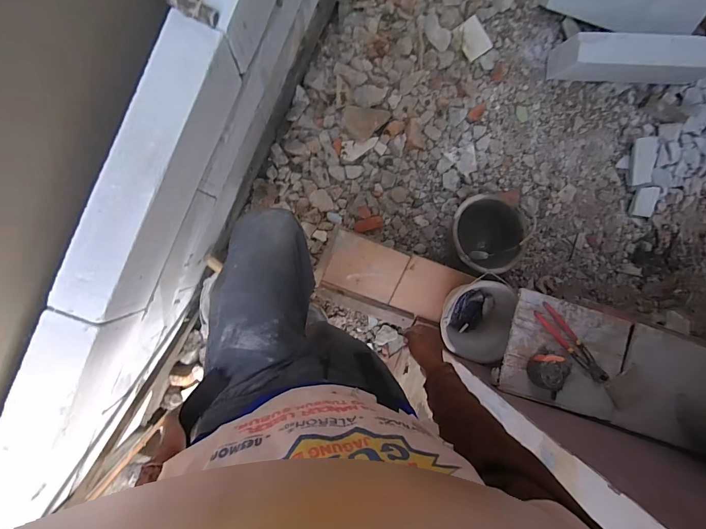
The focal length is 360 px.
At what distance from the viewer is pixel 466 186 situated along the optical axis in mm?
1544

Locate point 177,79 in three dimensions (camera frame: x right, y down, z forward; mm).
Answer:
(-331, -350, 707)

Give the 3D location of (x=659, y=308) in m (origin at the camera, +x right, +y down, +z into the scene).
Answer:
(1.575, 0.226, 1.780)

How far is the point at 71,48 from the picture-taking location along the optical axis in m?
0.74

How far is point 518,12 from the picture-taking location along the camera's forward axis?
152.6 cm

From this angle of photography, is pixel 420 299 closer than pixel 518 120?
Yes

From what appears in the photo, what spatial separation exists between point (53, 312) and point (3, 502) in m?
0.41

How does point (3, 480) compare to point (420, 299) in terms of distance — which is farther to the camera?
point (420, 299)

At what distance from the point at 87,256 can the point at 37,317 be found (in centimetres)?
15.2

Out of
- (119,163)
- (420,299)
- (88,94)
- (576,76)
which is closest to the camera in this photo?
(119,163)

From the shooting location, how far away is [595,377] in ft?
2.74

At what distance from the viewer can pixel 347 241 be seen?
1.16 meters

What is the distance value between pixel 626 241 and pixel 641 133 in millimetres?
498

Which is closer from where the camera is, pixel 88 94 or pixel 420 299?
pixel 88 94

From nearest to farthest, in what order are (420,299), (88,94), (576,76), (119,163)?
(119,163), (88,94), (420,299), (576,76)

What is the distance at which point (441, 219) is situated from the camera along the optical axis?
153.4 cm

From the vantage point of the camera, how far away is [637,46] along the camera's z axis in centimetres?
130.2

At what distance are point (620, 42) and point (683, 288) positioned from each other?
49.77 inches

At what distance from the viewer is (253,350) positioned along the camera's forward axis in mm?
551

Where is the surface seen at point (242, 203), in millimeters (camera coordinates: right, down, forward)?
(-415, -227, 1391)

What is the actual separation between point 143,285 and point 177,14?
0.56 m

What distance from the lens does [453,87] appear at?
1545 millimetres

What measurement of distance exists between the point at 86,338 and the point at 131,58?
25.43 inches
